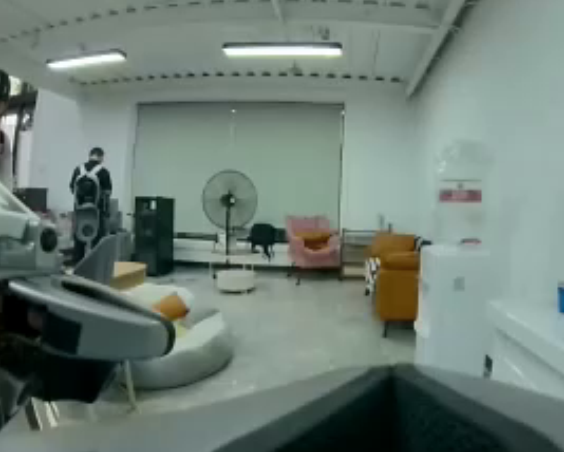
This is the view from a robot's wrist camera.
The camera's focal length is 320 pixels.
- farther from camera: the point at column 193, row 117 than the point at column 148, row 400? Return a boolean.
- true
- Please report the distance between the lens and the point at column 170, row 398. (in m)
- roughly 1.69 meters
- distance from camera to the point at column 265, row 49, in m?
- roughly 3.01 meters
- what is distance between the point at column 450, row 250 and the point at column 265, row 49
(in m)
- roughly 2.73 meters
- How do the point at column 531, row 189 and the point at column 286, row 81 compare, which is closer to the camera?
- the point at column 531, row 189
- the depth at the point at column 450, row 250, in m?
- roughly 1.27 meters
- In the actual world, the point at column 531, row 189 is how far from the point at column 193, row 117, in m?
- roughly 5.01 meters
